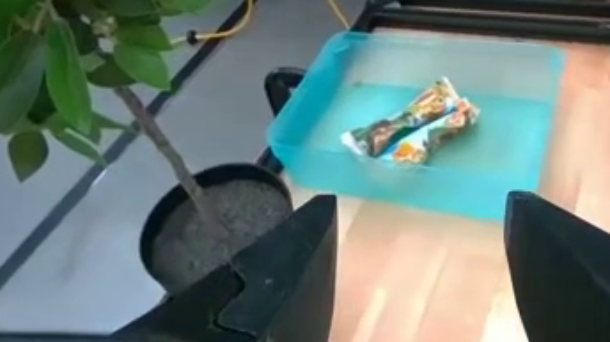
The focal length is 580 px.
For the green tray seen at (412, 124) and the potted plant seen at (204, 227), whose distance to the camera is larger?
The green tray

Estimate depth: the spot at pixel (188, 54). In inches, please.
99.7 in

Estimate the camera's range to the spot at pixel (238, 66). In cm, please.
236.6 cm

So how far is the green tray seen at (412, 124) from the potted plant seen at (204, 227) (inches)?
9.5 in

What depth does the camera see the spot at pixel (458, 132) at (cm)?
59.0 cm

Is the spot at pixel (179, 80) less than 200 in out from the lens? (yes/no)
Yes

